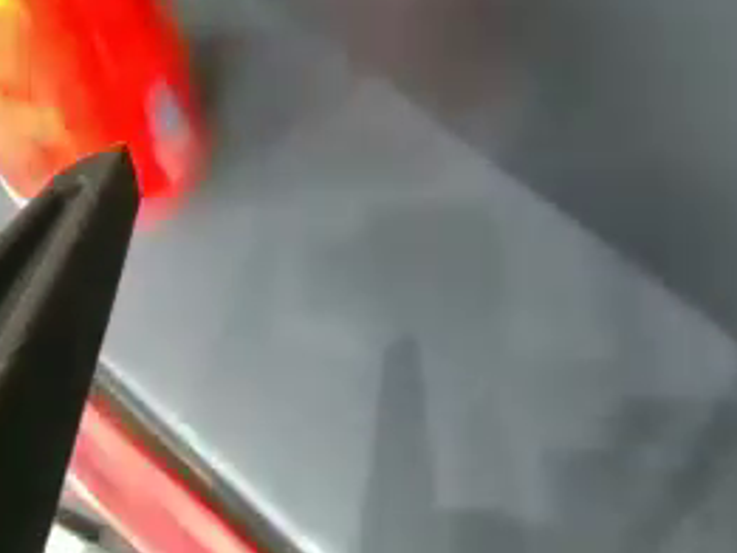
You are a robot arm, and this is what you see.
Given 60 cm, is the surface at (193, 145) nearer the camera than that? yes
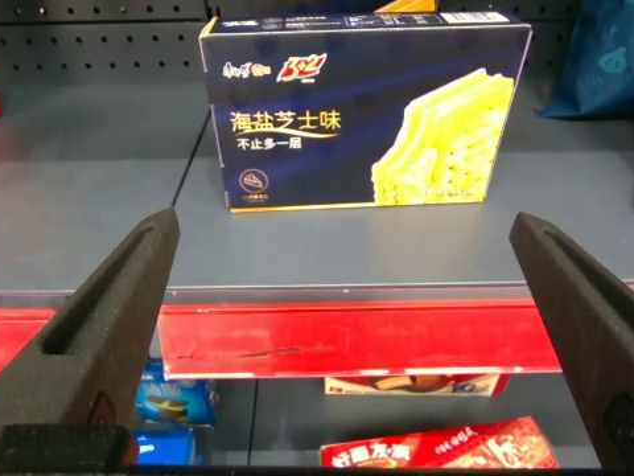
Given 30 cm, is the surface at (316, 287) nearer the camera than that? yes
